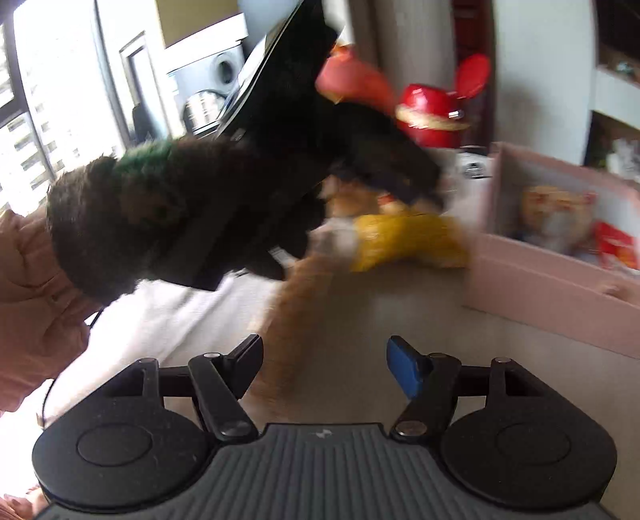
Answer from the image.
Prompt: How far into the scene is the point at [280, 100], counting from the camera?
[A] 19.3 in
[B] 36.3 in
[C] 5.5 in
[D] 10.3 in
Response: [C] 5.5 in

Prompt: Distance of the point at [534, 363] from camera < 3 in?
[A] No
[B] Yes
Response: [A] No

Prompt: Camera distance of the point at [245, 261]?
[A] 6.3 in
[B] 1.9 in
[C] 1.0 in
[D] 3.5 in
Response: [A] 6.3 in

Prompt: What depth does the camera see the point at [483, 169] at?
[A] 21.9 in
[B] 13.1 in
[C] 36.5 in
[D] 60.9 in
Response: [B] 13.1 in

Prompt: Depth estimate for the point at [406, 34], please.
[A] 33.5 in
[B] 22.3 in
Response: [A] 33.5 in

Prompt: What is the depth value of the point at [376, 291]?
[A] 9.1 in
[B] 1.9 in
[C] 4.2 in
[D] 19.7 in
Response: [A] 9.1 in

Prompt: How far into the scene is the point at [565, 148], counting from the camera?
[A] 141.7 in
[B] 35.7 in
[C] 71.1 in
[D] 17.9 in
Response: [B] 35.7 in

